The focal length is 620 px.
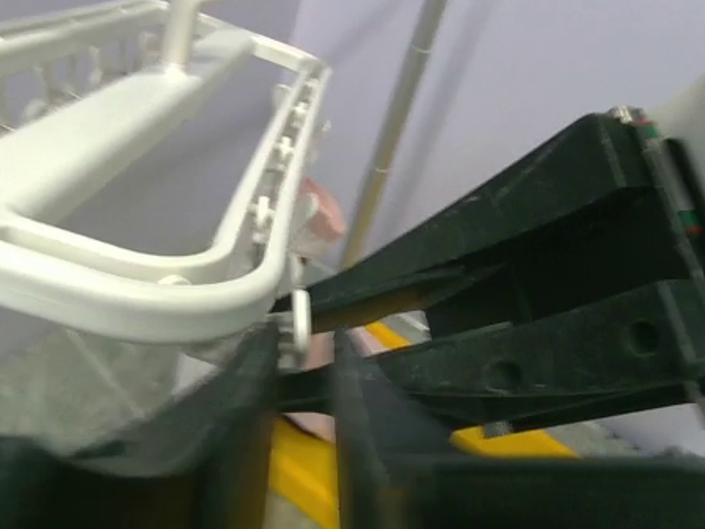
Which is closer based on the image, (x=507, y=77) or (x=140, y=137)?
(x=140, y=137)

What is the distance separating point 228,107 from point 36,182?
2.232ft

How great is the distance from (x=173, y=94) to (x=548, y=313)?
6.65 inches

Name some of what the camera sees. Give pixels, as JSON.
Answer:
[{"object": "hanger", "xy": [65, 145]}]

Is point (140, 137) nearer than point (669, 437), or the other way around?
point (140, 137)

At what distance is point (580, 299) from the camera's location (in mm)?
164

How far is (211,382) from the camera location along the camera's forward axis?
0.339 ft

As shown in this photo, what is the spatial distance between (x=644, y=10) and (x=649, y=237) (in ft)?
1.968

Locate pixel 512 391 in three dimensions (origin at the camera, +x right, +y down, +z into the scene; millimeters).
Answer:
(39, 31, 151)

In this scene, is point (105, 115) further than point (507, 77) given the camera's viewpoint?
No

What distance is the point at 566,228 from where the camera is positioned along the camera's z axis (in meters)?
0.159

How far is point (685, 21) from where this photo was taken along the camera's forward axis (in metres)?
0.627

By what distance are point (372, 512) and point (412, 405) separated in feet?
0.175

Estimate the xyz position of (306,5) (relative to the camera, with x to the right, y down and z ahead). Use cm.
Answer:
(-6.0, -34.0, 80.2)

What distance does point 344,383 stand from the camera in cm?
10.4

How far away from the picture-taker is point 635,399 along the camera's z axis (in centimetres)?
14.9

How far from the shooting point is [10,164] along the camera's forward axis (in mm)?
142

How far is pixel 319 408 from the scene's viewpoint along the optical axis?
170 millimetres
